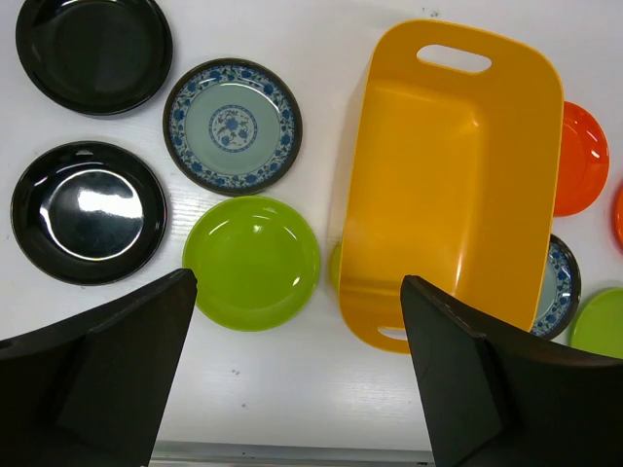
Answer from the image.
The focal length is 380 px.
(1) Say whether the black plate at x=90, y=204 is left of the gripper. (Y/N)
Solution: Y
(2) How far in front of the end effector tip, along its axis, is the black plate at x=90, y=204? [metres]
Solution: approximately 0.198 metres
